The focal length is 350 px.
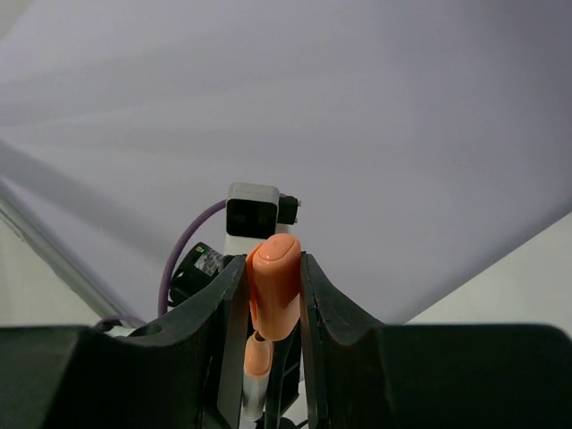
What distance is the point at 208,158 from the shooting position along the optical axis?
26.34 inches

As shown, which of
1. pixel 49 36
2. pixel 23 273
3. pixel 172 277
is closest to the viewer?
pixel 172 277

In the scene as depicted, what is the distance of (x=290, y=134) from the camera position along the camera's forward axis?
643 mm

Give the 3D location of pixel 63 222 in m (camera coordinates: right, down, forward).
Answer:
(-0.474, 0.012, 0.739)

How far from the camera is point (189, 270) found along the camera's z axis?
1.136ft

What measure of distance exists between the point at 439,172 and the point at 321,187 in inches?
8.41

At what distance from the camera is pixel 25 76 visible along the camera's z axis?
0.67 meters

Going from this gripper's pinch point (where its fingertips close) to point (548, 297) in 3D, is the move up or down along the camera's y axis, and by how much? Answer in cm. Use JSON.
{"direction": "down", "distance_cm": 9.7}

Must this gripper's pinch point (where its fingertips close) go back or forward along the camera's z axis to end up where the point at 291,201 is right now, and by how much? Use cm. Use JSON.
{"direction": "forward", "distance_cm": 14.4}

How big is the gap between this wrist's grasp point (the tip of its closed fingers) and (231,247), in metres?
0.15

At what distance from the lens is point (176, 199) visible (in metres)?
0.70

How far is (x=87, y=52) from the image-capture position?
0.64 metres

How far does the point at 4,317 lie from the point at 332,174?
0.87m

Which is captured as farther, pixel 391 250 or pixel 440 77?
pixel 391 250

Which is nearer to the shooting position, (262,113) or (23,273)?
(262,113)

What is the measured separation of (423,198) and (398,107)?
0.561 feet

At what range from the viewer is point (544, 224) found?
63.8 cm

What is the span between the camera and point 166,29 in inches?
24.28

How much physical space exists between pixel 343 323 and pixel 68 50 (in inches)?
30.57

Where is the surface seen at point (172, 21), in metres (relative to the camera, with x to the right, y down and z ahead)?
(-0.203, -0.342, 0.613)

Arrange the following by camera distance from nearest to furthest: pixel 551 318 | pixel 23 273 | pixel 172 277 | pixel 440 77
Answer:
pixel 172 277 < pixel 551 318 < pixel 440 77 < pixel 23 273

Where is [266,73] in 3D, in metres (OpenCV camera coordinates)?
(-0.037, -0.252, 0.619)

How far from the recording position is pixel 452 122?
0.61 m

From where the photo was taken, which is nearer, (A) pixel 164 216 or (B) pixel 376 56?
(B) pixel 376 56

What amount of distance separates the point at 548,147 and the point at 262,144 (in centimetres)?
50.0

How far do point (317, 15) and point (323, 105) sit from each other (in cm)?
14.5

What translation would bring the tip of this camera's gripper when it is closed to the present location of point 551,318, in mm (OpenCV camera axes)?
(364, 119, 325)
